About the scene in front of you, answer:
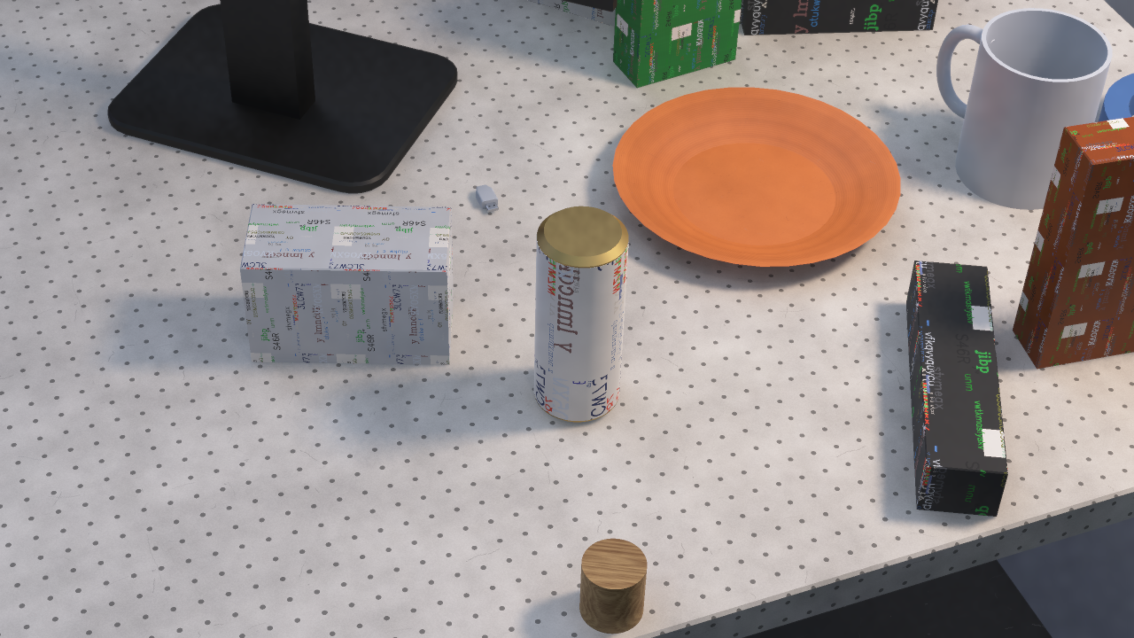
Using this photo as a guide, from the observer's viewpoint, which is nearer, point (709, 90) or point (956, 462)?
point (956, 462)

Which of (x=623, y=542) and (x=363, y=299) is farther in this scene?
(x=363, y=299)

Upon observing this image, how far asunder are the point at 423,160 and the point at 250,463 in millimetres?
307

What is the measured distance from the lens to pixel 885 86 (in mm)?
1416

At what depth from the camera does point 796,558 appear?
3.526 feet

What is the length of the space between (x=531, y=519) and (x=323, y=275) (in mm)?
195

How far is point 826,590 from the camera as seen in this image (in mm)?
1068

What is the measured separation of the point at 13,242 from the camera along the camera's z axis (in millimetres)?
1261

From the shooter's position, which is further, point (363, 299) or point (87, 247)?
point (87, 247)

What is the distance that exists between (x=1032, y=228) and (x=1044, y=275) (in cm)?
14.2

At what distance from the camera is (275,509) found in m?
1.093

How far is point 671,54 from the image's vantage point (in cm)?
140.0

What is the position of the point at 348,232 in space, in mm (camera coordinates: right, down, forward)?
(-134, -53, 1154)

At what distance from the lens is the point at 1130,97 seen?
1.373m

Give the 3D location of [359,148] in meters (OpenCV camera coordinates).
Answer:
(-0.147, -0.121, 1.329)

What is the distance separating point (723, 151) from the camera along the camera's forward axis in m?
1.346

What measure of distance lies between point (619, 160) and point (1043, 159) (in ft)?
0.950
